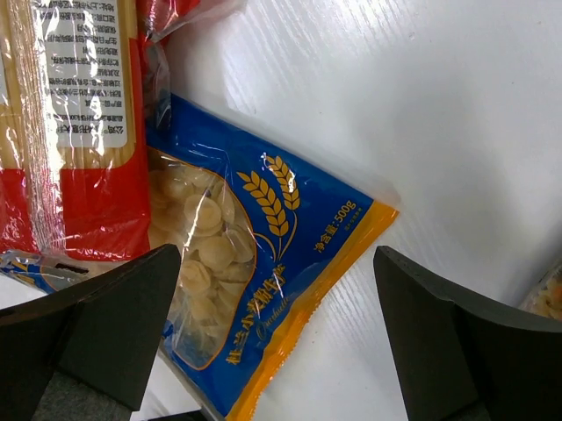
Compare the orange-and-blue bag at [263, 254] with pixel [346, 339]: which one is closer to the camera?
the orange-and-blue bag at [263, 254]
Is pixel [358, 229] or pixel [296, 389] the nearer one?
pixel [358, 229]
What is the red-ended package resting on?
The red-ended package is resting partly on a blue and orange bag.
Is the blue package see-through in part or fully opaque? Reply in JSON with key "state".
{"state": "see-through in part"}
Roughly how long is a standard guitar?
About 1 metre
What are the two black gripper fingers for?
Grasping and holding objects
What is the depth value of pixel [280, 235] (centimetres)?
about 19.0cm
